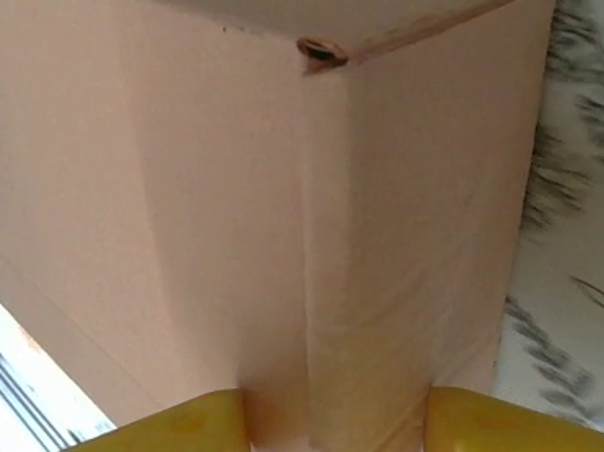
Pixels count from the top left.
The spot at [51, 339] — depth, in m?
0.160 m from the camera.
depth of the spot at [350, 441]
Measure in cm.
Roughly 7.9 cm from the viewpoint.
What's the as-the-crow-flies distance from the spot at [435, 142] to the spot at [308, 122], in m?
Around 0.016 m.
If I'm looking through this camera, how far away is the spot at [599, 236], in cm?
Maybe 8.7 cm.
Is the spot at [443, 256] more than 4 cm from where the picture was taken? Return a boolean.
True
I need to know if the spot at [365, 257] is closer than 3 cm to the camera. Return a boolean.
False
